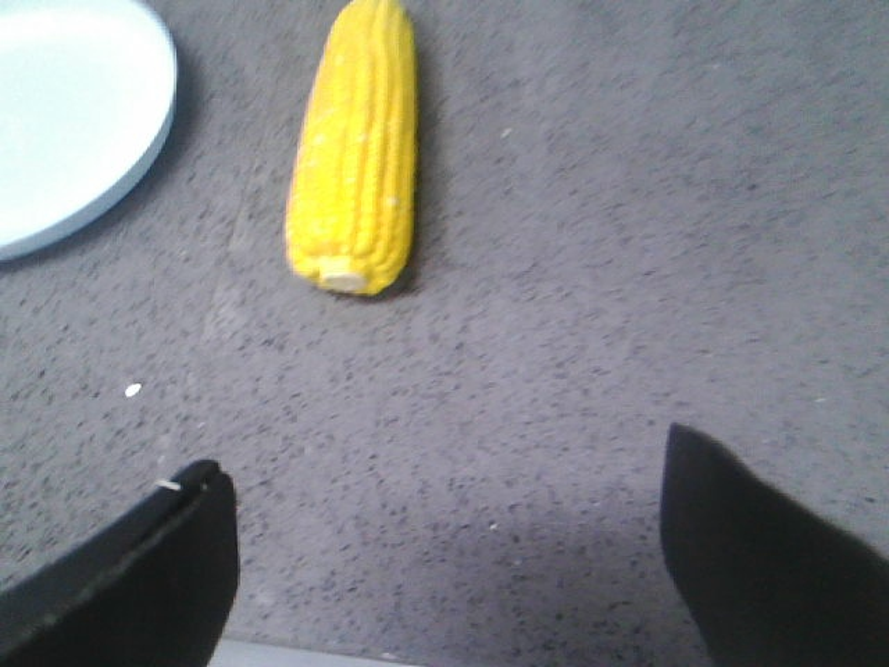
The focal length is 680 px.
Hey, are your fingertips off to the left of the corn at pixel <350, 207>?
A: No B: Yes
A

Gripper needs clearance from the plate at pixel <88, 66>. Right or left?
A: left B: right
B

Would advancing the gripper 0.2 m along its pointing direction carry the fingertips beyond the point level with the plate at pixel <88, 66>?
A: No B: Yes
A

